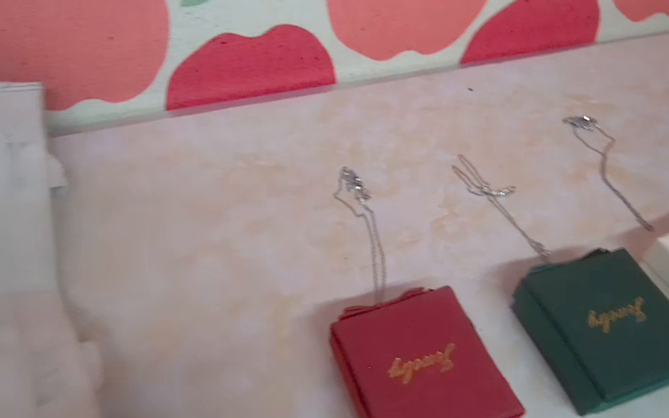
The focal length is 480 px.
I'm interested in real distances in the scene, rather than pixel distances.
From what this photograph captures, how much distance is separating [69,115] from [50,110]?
1.6 centimetres

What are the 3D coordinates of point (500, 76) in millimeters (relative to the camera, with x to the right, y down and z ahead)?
(174, -129, 543)

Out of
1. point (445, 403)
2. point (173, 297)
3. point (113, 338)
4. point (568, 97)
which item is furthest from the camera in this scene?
point (568, 97)

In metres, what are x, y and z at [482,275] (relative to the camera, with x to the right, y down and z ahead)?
(0.111, 0.049, 0.373)

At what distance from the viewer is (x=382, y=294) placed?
35.6 centimetres

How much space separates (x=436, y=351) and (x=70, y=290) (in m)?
0.260

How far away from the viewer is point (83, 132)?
0.443m

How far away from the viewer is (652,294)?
0.329m

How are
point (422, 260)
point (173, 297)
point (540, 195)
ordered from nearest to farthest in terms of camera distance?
point (173, 297) → point (422, 260) → point (540, 195)

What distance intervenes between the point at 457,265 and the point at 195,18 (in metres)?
0.312

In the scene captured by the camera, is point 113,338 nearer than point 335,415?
No

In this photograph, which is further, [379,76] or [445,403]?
[379,76]

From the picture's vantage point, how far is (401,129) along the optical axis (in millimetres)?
477

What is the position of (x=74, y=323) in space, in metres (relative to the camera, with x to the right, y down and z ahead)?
(-0.182, 0.076, 0.323)

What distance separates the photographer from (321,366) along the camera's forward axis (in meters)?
0.316

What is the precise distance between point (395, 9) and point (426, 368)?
36.6 centimetres

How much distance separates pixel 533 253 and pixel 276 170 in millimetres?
221

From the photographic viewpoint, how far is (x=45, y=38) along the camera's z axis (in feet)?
1.381

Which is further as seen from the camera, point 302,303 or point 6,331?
point 302,303

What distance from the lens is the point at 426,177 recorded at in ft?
1.435

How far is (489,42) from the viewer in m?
0.587

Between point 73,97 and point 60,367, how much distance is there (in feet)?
0.947

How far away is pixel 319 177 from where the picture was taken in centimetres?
42.8
